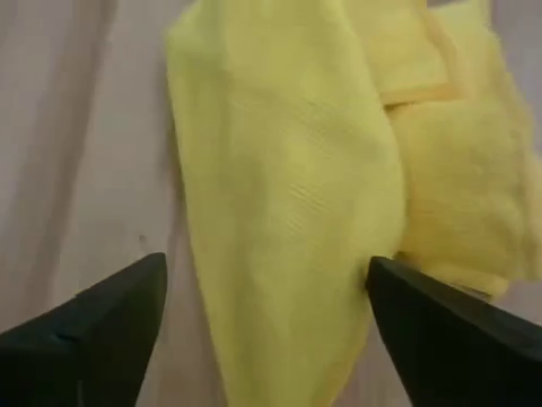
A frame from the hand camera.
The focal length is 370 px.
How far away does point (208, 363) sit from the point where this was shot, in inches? Around 6 inches
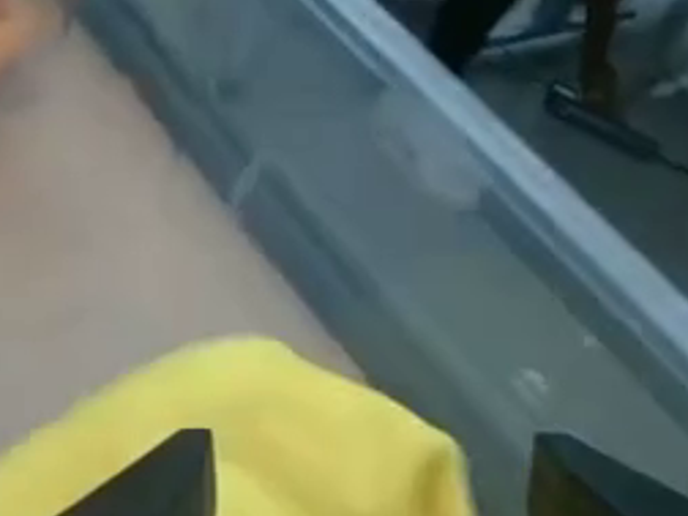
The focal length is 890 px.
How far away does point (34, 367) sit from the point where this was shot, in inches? Around 11 inches
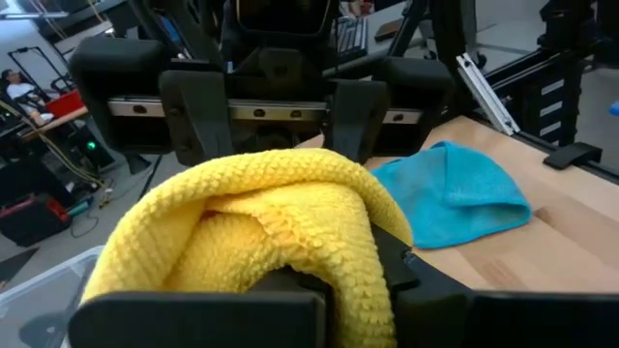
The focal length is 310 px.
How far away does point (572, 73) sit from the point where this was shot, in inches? Around 22 inches
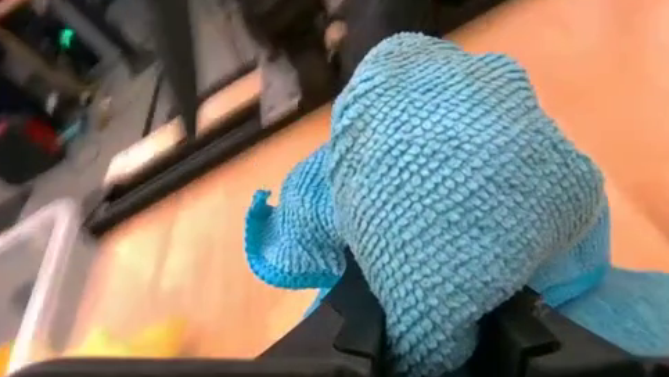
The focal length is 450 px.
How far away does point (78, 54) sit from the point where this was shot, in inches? Around 169 inches
